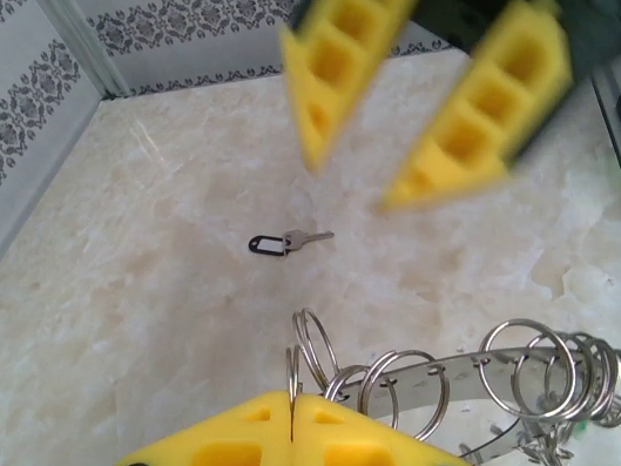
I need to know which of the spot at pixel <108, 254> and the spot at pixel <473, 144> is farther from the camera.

the spot at pixel <108, 254>

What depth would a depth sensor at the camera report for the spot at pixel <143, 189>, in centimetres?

59.4cm

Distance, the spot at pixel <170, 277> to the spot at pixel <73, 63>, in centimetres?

50.3cm

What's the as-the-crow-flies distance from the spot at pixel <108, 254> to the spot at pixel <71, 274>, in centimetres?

5.0cm

